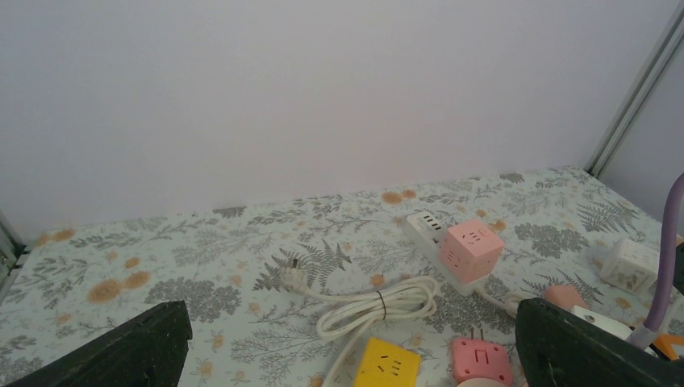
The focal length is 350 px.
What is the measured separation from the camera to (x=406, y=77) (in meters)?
0.579

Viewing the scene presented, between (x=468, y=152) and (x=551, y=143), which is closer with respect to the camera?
(x=468, y=152)

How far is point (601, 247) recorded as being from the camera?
0.618 meters

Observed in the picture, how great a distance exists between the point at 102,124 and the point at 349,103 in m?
0.368

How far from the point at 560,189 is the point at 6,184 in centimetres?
100.2

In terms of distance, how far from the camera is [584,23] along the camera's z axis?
608 mm

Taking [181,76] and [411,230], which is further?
[411,230]

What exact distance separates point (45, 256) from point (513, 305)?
27.25 inches

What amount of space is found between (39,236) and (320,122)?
50.0cm

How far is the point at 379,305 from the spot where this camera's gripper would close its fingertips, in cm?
38.3

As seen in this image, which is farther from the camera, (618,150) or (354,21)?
(618,150)

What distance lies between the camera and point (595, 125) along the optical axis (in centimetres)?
78.0

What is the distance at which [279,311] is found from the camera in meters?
0.476

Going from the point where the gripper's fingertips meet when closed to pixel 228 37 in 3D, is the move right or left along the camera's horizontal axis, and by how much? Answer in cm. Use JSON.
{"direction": "left", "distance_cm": 15.7}

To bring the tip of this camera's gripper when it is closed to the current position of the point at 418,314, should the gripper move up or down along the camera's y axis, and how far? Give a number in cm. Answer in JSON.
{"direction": "down", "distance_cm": 12.8}

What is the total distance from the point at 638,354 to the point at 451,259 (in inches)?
17.99

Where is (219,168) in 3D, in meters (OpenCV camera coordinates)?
(-0.208, -0.041, 0.587)

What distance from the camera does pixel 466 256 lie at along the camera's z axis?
47.2cm

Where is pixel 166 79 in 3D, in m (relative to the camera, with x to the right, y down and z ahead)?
(-0.245, -0.156, 0.480)

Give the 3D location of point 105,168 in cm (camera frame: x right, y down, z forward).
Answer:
(-36.7, -3.6, 53.3)

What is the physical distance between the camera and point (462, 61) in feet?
1.928

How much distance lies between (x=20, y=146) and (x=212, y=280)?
0.324 metres

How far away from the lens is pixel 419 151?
0.686m

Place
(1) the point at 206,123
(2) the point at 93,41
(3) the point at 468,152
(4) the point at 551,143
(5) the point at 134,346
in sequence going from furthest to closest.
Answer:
(4) the point at 551,143, (3) the point at 468,152, (1) the point at 206,123, (2) the point at 93,41, (5) the point at 134,346

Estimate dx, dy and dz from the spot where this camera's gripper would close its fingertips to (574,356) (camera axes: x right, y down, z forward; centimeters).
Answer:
(4.5, -0.1, -2.5)

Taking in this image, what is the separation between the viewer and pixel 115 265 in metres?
0.520

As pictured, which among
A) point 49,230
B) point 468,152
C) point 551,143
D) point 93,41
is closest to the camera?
point 93,41
